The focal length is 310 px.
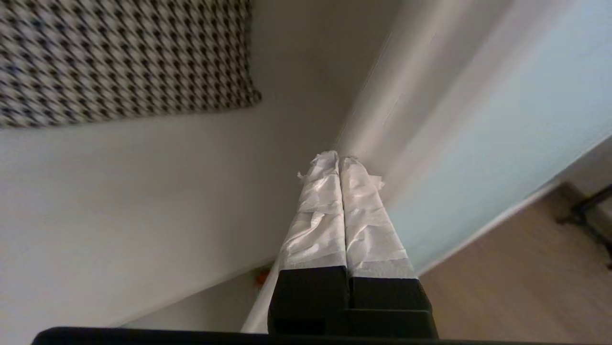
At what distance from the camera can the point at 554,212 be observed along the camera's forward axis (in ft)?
4.892

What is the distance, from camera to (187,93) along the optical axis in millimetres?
534

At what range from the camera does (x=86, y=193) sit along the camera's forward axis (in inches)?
16.69

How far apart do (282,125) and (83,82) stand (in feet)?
1.136

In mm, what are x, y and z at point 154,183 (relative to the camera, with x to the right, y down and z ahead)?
(-230, 10, 468)

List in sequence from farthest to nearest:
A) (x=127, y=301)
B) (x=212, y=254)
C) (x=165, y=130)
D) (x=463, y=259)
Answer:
(x=463, y=259) > (x=165, y=130) > (x=212, y=254) > (x=127, y=301)

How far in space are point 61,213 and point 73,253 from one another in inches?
2.47

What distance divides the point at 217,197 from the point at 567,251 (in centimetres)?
168.2

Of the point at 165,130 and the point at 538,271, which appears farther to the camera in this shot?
the point at 538,271

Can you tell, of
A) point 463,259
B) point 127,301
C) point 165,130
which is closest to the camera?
point 127,301

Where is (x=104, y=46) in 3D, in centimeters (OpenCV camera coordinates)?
(-28.5, -18.3, 43.5)

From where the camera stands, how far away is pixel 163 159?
0.502m

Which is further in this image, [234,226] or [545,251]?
[545,251]

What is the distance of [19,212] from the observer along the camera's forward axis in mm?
382

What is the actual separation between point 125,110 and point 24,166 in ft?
0.528

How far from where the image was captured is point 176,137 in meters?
0.543

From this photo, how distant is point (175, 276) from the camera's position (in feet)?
1.270

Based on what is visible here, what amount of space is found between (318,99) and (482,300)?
0.983 meters

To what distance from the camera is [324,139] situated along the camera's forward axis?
66.9 centimetres

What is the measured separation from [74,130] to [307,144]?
399mm

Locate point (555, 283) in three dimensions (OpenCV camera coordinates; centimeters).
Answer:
(107.5, 46.1, 132.9)

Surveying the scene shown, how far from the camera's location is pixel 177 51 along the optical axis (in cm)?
48.1

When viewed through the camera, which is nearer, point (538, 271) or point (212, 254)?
point (212, 254)
